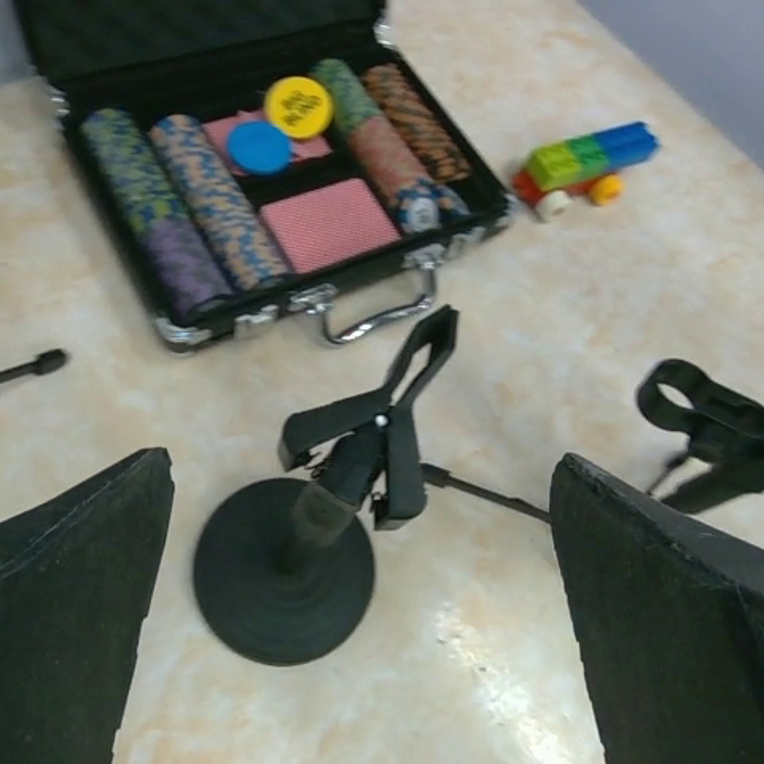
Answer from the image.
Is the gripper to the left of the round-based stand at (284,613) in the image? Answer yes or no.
no
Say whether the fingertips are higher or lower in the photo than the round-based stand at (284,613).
higher
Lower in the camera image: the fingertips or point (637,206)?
the fingertips
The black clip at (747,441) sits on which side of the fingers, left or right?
right
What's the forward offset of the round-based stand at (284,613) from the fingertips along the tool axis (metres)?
0.072 metres
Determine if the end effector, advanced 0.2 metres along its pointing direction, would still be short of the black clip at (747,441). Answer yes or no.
no
